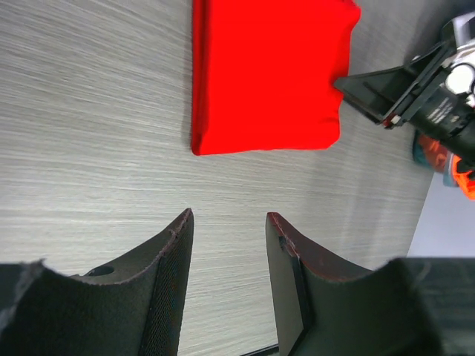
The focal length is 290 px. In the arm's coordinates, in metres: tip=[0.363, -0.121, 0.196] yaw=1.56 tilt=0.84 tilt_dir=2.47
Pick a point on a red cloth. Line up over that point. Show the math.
Red cloth: at (269, 57)
Spot straight below the gripper: (131, 161)
Offset right in the image ≈ 0.157 m
Offset up in the image ≈ 0.109 m
Image right, in the arm's axes = (cos(yaw), sin(yaw)) = (cos(1.56), sin(1.56)) = (0.011, 1.000)
Image up, in the arm's axes = (-sin(yaw), cos(yaw)) = (-1.000, 0.011)
Move = offset right · image right + offset up · image up = 0.157 · (0.011, 1.000) + 0.109 · (-1.000, 0.011) = (-0.107, 0.158) m
Target = tip + move = (0.363, -0.121) + (-0.107, 0.158) = (0.256, 0.037) m
Distance to move = √((-0.107)² + 0.158²) = 0.191 m
Lined up before the move (within 0.02 m)? 0.191 ≥ 0.02, so no
